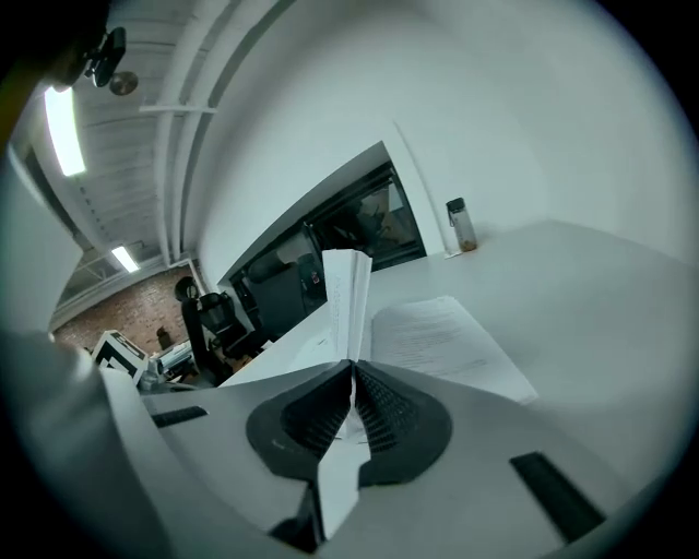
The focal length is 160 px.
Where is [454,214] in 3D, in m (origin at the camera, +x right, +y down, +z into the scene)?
(0.372, -0.244, 0.522)

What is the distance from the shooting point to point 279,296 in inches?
47.05

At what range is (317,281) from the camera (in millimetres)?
1681

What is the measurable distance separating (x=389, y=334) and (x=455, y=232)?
0.504 m

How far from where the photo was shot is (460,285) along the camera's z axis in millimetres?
340

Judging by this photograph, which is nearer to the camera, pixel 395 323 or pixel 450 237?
pixel 395 323

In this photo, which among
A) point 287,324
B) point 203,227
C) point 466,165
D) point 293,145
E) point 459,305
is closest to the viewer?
point 459,305

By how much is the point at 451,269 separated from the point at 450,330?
29.6 centimetres

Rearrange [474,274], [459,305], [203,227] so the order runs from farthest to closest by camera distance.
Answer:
[203,227]
[474,274]
[459,305]

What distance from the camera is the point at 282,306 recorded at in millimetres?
1192

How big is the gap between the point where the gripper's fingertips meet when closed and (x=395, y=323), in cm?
23.1

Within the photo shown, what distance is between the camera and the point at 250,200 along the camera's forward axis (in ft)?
4.091

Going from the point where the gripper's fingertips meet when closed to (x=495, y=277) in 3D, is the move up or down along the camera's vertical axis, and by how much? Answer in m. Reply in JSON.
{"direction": "up", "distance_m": 0.060}

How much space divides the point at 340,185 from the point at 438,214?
68.3cm

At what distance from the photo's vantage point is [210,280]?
2776 millimetres

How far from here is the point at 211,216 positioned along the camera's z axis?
72.05 inches

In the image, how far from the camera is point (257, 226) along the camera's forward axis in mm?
1315

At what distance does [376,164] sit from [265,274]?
3.611 feet

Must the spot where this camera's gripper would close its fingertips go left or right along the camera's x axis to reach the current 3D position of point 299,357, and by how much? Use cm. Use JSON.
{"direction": "left", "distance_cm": 11.4}

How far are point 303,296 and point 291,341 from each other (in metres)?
0.727

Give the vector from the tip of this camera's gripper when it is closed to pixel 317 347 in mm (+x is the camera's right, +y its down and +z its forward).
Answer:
(-75, 100, 251)

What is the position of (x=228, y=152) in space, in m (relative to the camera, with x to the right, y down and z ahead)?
(-1.301, -1.350, 1.207)

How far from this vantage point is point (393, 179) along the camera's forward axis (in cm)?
92.5

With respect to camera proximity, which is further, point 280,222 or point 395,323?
point 280,222

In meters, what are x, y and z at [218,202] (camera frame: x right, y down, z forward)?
(-1.661, -0.974, 1.587)

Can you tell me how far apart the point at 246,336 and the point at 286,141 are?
4.675 feet

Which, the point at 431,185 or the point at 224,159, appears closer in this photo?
the point at 431,185
